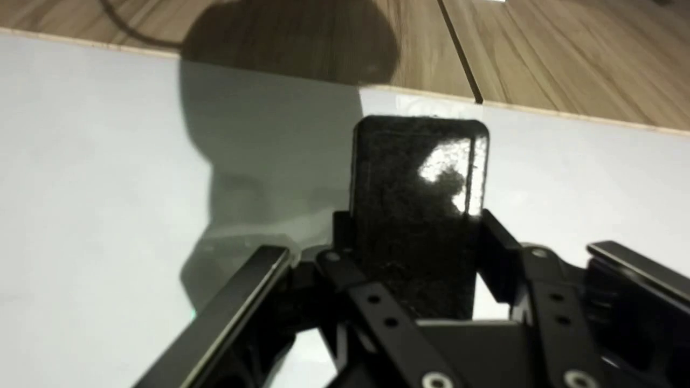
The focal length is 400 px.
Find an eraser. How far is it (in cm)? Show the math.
Location: (415, 215)
Endpoints: (350, 211), (477, 221)
Size in the image = sqrt((477 - 350)^2 + (221 - 211)^2) = 127 px
True size: about 5.1 cm
Depth = focal length * true size / size in the image = 400 * 5.1 / 127 = 16.1 cm
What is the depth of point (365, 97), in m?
0.455
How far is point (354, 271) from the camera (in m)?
0.113
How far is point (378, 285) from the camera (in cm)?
10.0
